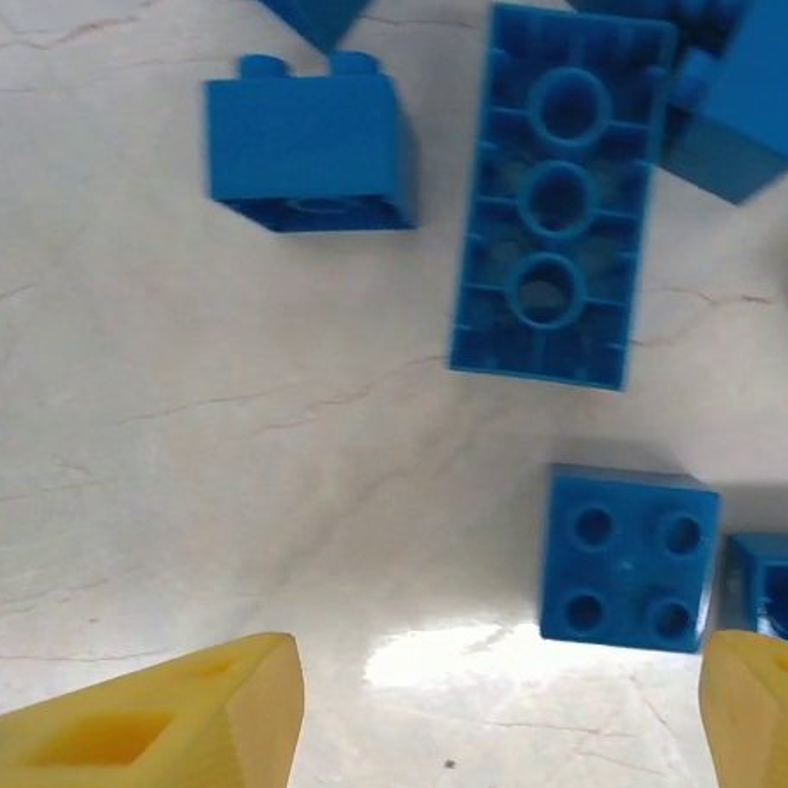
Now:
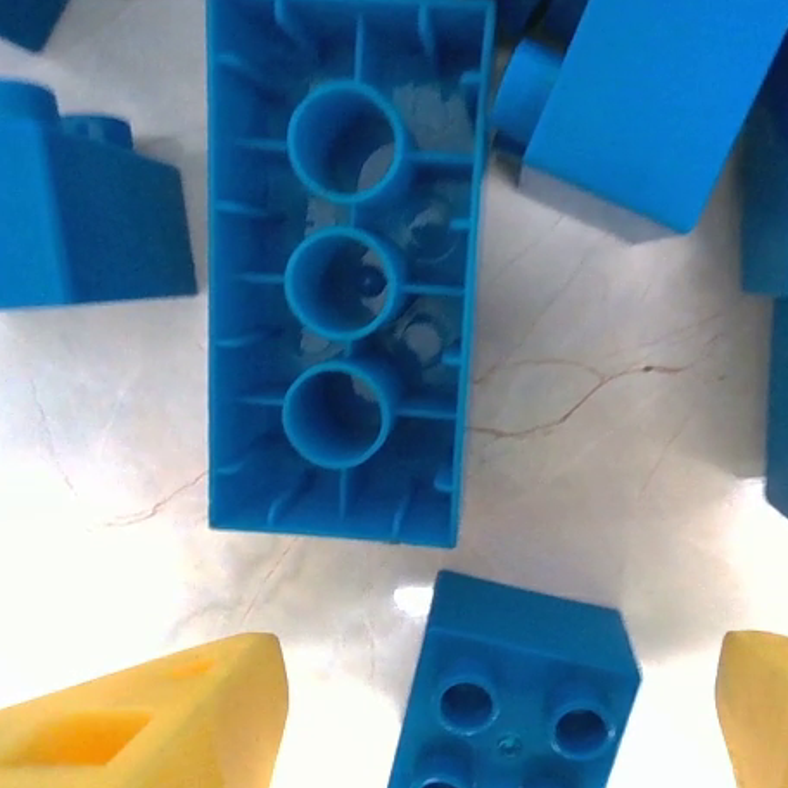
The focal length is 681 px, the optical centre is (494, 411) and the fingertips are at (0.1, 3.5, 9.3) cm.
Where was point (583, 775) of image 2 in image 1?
[687, 573]
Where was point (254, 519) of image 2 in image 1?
[480, 364]
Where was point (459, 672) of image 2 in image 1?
[587, 501]
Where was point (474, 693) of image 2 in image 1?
[598, 519]
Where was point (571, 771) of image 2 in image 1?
[677, 573]
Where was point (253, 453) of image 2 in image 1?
[474, 325]
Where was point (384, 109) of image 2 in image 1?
[596, 86]
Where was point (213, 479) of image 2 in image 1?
[455, 332]
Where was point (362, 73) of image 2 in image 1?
[581, 65]
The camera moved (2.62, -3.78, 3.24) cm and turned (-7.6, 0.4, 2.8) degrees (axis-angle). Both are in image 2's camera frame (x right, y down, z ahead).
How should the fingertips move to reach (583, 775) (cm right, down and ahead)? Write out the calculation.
Same point in image 1: (687, 573)
Lens distortion: small
With the camera's turn undone = (687, 573) rotated by (7.6, -0.4, -2.8) degrees = (683, 471)
Parallax in y = 471 - 775 = -304 px
Pixels from centre = 471 - 411 = 60 px
Depth = (focal length · move down - pixels from centre · move ahead) / parallax = (681 · (-3.78) - 60 · 3.24) / (-304) = (-2574.18 - 194.4) / (-304) = -2768.58 / (-304) = 9.1 cm
Right of the camera = (x - centre x) · depth / focal length = (583 - 494) · 9.1 / 681 = 1.2 cm
Down from the camera = (y - centre y) · depth / focal length = (775 - 411) · 9.1 / 681 = 4.9 cm
From the fingertips = (right, down, depth) - fingertips = (1.2, 4.9, 9.1) - (0.1, 3.5, 9.3) = (1.1, 1.4, -0.2) cm
Between the fingers? maybe
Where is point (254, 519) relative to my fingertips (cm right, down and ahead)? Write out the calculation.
Same point in image 1: (480, 364)
Lens distortion: small
With the camera's turn undone = (480, 364) rotated by (7.6, -0.4, -2.8) degrees = (470, 273)
Parallax in y = 273 - 519 = -246 px
Pixels from centre = 273 - 411 = -138 px
Depth = (focal length · move down - pixels from centre · move ahead) / parallax = (681 · (-3.78) - (-138) · 3.24) / (-246) = (-2574.18 - (-447.12)) / (-246) = -2127.06 / (-246) = 8.6 cm
Right of the camera = (x - centre x) · depth / focal length = (254 - 494) · 8.6 / 681 = -3.0 cm
Down from the camera = (y - centre y) · depth / focal length = (519 - 411) · 8.6 / 681 = 1.4 cm
From the fingertips = (right, down, depth) - fingertips = (-3.0, 1.4, 8.6) - (0.1, 3.5, 9.3) = (-3.1, -2.1, -0.7) cm
Between the fingers? no
